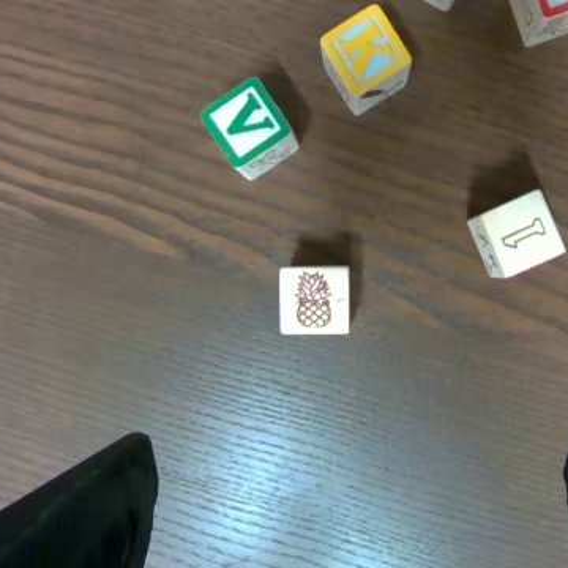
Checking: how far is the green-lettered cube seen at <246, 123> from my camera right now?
22.2 cm.
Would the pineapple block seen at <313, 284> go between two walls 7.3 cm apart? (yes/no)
Yes.
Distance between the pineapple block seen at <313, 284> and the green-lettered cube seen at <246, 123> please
7.5 cm.
